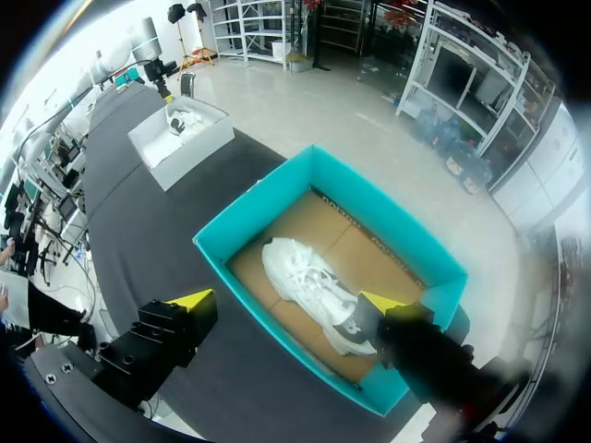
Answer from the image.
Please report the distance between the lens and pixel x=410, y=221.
Estimated at 29.2 cm.
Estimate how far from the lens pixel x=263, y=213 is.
I'd estimate 39.9 cm.
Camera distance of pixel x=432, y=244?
27.6 cm.
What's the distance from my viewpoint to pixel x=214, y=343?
Close to 33.3 cm.
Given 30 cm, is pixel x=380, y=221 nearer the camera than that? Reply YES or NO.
NO
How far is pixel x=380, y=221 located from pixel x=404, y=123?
That's roughly 236.2 cm.
